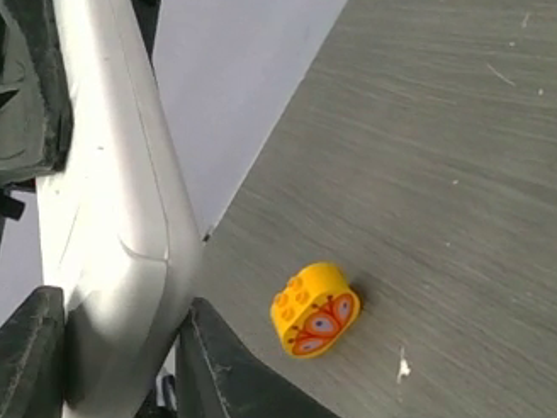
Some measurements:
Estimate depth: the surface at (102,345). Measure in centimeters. about 12.4 centimeters
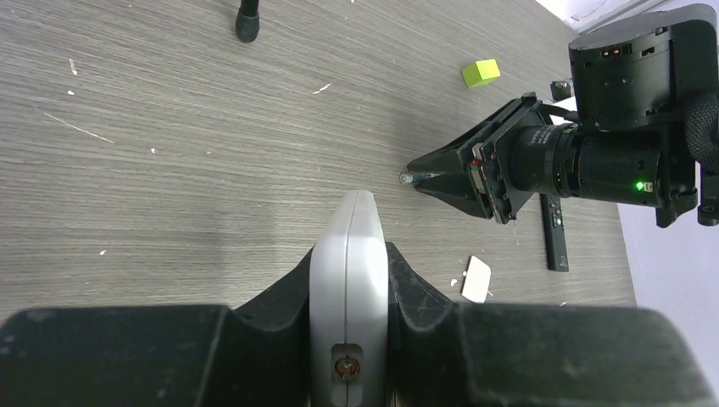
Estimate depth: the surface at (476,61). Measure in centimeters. about 51.7 centimeters
